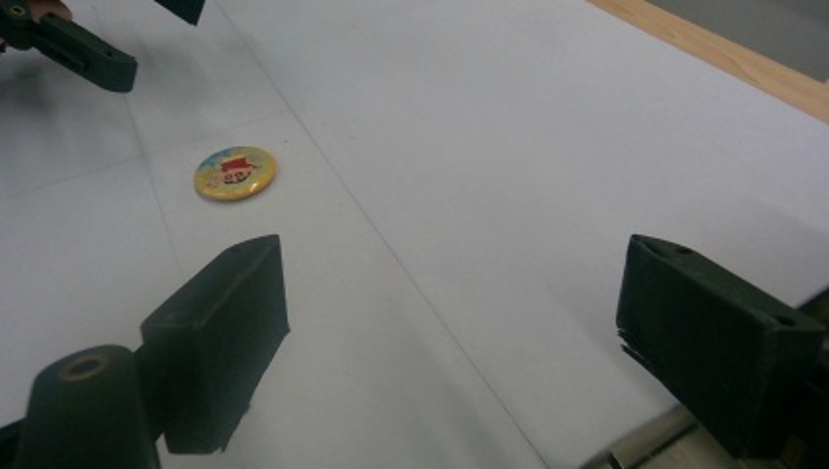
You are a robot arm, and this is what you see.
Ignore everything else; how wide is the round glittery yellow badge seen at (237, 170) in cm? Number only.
4.3
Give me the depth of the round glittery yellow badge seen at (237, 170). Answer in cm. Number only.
23.2
